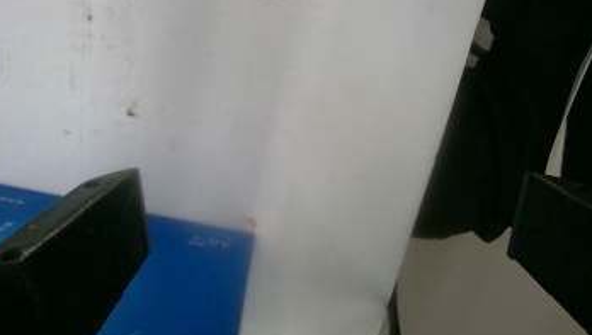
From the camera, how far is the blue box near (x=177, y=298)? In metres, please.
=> 0.224 m.
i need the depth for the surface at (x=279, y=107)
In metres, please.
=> 0.295 m.
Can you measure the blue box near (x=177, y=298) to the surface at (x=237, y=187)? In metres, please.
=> 0.112 m.
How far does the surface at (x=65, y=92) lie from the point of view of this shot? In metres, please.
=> 0.287 m.
